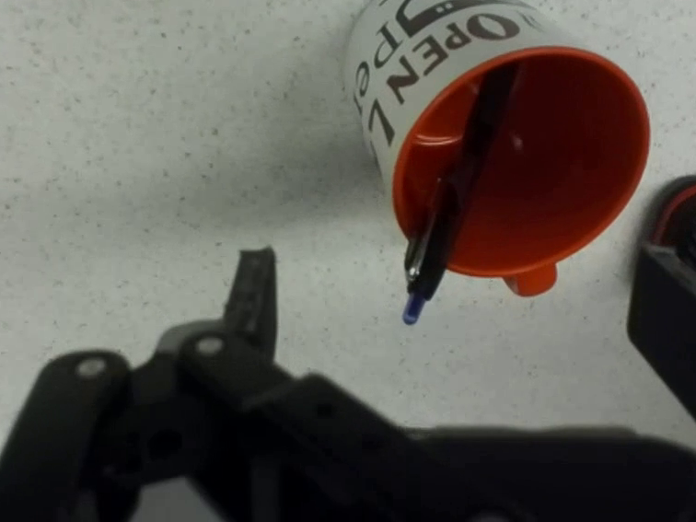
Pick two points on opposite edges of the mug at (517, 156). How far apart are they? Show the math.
Physical span ≈ 12.1 cm
Opposite edges: (349, 39), (612, 222)
Apparent span = sqrt((612 - 349)^2 + (222 - 39)^2) = 320 px
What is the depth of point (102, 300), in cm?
33.6
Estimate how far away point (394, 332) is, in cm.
37.5
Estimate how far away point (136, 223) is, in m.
0.316
